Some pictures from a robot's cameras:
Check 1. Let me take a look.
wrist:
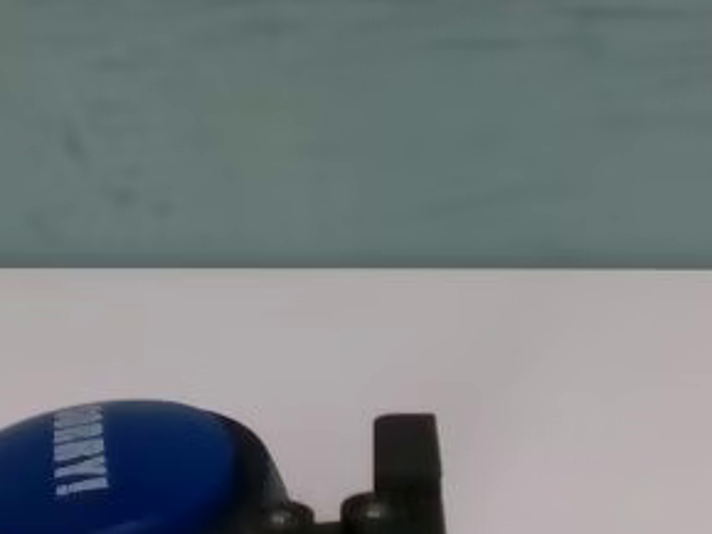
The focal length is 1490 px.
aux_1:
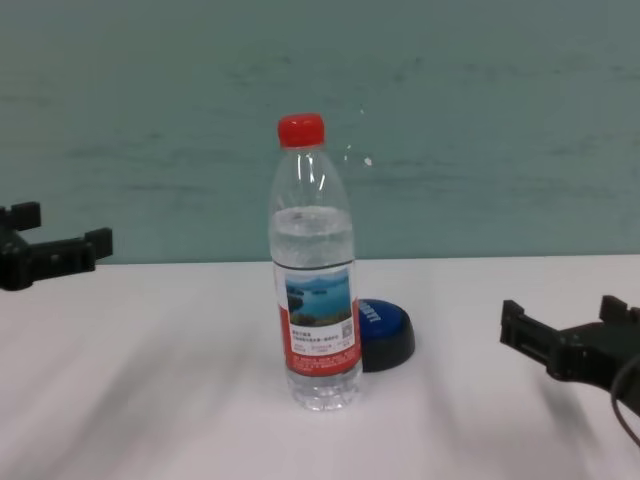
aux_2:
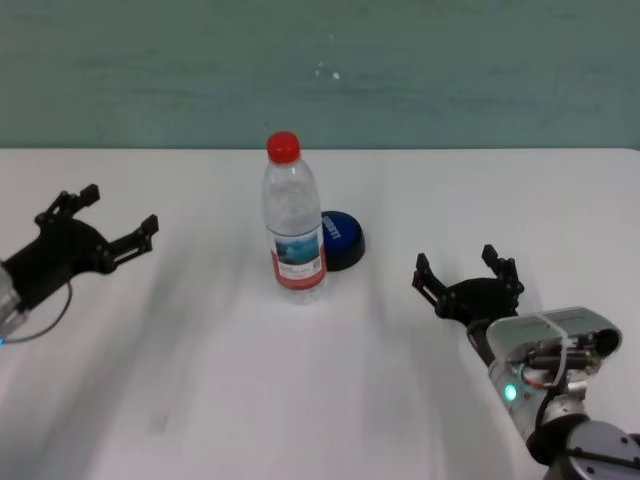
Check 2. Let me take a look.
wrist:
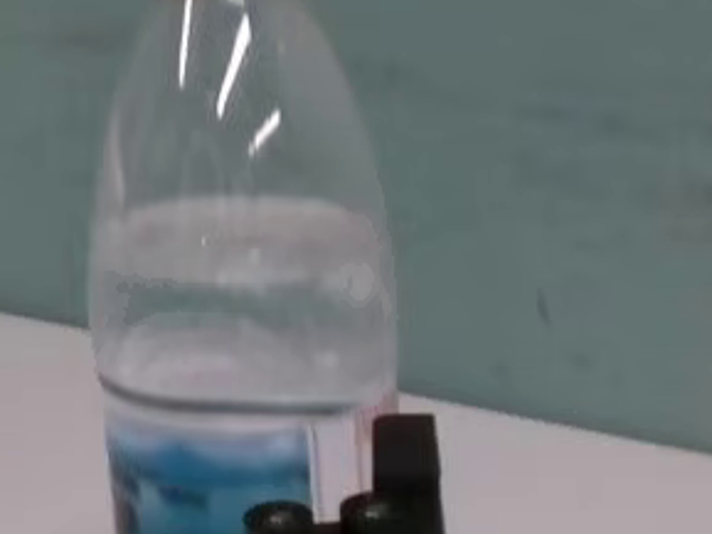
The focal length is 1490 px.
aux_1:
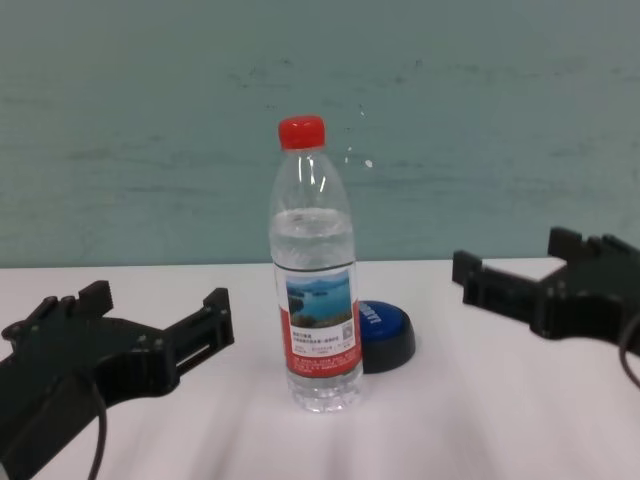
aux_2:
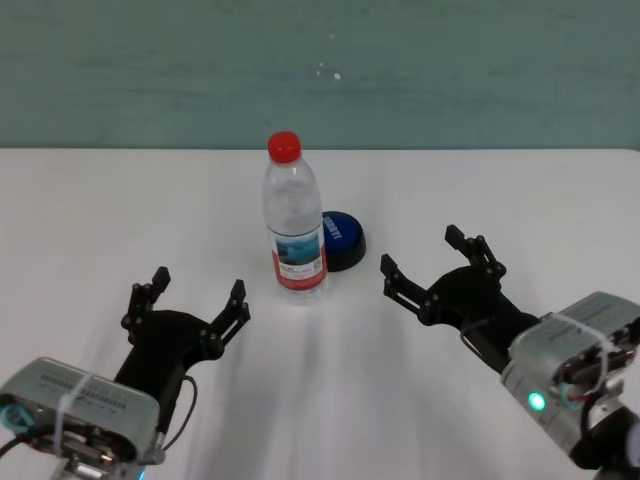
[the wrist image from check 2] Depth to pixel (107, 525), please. It's 0.528 m away.
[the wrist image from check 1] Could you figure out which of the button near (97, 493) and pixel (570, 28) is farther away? The more distant is pixel (570, 28).
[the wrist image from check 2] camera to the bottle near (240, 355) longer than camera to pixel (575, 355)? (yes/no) No
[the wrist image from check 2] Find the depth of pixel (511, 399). Looks like 0.616 m.
